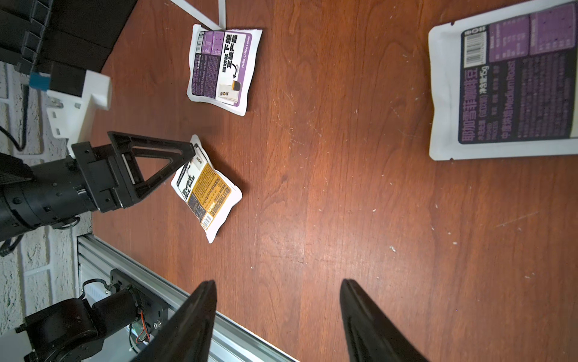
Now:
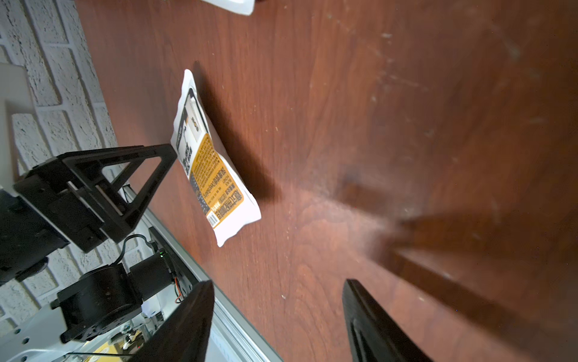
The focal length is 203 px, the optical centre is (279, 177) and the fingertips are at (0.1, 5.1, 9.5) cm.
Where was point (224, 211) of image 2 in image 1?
[217, 207]
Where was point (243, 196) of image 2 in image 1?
[231, 189]
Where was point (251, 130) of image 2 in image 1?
[237, 164]
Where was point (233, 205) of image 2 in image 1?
[224, 199]
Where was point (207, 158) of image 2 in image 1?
[207, 176]
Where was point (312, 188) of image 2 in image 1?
[268, 188]
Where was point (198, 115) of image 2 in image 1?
[201, 155]
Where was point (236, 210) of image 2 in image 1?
[226, 202]
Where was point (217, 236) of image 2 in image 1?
[208, 235]
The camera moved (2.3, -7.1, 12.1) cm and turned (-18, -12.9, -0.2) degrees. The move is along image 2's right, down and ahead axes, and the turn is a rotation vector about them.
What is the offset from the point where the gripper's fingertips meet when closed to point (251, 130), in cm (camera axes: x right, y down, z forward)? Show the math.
Same point in image 1: (237, 164)
Lens distortion: small
With the camera's turn undone = (237, 164) rotated by (18, 12.9, 0.2) degrees = (282, 97)
Shift in y = 97 − 130 = -33 px
Pixels from centre = 97 − 177 = -80 px
Depth = (focal length × move down − pixels from centre × move ahead) / shift = (203 × (-7.1) − (-80) × 12.1) / (-33) = (-1441.3 − (-968)) / (-33) = -473.3 / (-33) = 14.3 cm
Right of the camera ≈ -2.0 cm
Down from the camera ≈ -3.1 cm
From the fingertips = (right, down, depth) − fingertips = (-2.0, -3.1, 14.3) − (0.1, 5.1, 9.5) = (-2.1, -8.2, 4.8) cm
Between the fingers? no
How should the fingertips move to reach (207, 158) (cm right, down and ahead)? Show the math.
Same point in image 1: (207, 176)
Lens distortion: small
With the camera's turn undone = (207, 176) rotated by (18, 12.9, 0.2) degrees = (254, 111)
Shift in x = 254 − 207 = 47 px
Pixels from centre = 254 − 279 = -25 px
Depth = (focal length × move right − pixels from centre × move ahead) / shift = (203 × 2.3 − (-25) × 12.1) / 47 = (466.9 − (-302.5)) / 47 = 769.4 / 47 = 16.4 cm
Right of the camera = (x − centre x) × depth / focal length = (207 − 279) × 16.4 / 203 = -5.8 cm
Down from the camera = (y − centre y) × depth / focal length = (158 − 177) × 16.4 / 203 = -1.5 cm
From the fingertips = (right, down, depth) − fingertips = (-5.8, -1.5, 16.4) − (0.1, 5.1, 9.5) = (-5.9, -6.6, 6.9) cm
Between the fingers? no
